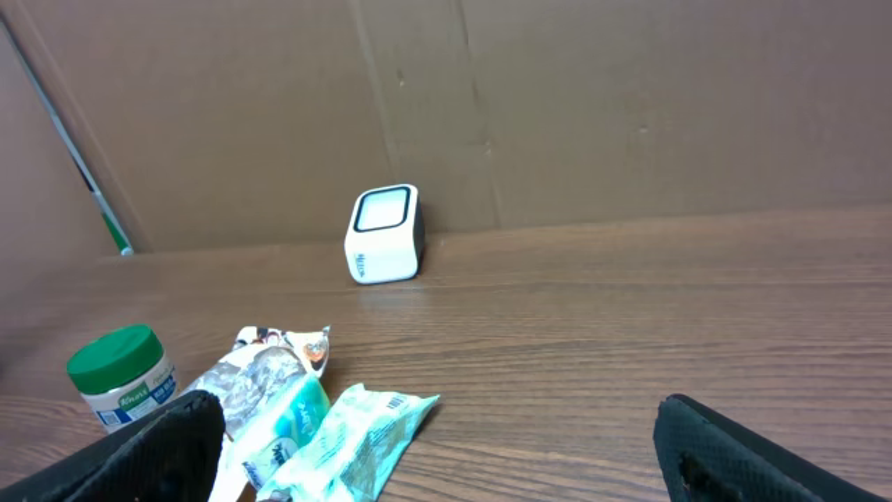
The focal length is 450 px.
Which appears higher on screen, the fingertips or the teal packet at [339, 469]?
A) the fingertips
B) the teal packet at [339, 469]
A
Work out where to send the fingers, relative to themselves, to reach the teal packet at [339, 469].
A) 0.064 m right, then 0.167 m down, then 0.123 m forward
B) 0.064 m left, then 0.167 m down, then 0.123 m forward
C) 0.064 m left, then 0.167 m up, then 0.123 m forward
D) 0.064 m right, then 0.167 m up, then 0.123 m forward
B
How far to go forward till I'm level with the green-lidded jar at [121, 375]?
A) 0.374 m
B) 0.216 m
B
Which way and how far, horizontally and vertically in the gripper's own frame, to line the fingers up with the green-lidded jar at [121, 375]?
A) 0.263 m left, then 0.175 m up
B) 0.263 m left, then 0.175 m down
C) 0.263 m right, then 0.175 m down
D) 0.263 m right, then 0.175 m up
B
